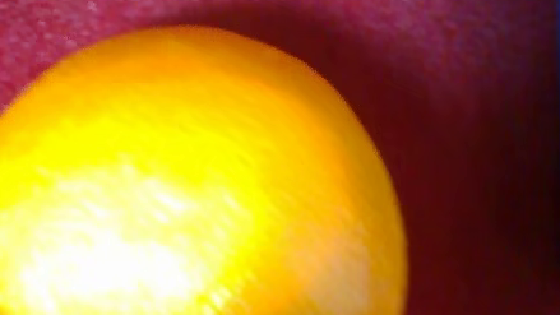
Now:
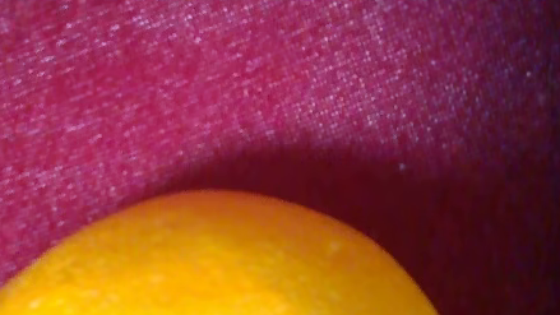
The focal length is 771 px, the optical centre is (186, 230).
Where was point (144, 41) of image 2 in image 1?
out of view
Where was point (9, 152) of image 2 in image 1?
out of view
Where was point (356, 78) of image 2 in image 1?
out of view
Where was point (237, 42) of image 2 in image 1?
out of view
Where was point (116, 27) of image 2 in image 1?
out of view
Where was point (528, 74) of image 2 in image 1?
out of view
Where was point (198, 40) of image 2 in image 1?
out of view
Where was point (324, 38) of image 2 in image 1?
out of view
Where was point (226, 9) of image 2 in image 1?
out of view
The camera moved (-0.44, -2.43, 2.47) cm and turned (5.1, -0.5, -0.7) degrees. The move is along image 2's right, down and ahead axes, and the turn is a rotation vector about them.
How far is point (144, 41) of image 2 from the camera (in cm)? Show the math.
Same point in image 1: out of view, so can't triangulate
Estimated depth ≈ 12.5 cm
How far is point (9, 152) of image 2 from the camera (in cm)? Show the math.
Same point in image 1: out of view, so can't triangulate
Estimated depth ≈ 13.0 cm
